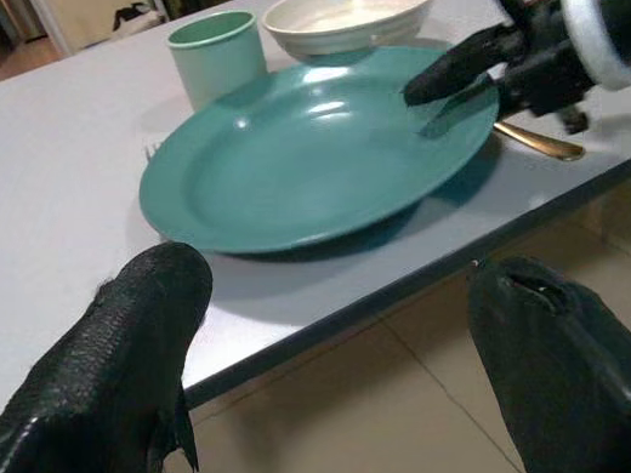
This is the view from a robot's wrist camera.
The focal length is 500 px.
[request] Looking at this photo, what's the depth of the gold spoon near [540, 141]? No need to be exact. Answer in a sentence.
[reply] That's 313 millimeters.
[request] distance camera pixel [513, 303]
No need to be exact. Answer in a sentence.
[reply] I'd say 81 millimeters.
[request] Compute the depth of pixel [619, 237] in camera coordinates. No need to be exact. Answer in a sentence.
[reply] It's 1097 millimeters away.
